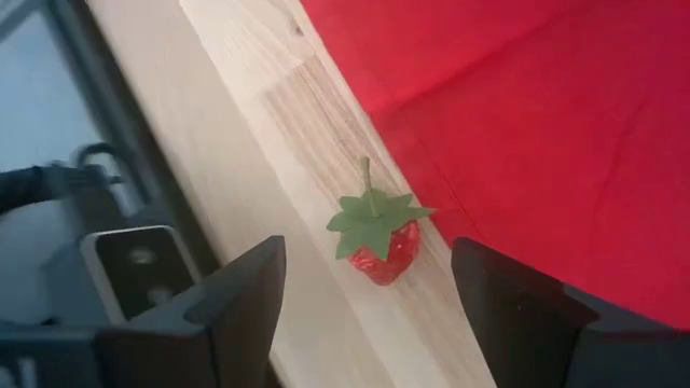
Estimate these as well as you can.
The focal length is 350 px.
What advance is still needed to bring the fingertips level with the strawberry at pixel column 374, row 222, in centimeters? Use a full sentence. Along where the gripper points, the separation between its tips and the strawberry at pixel column 374, row 222 is 2.6cm.
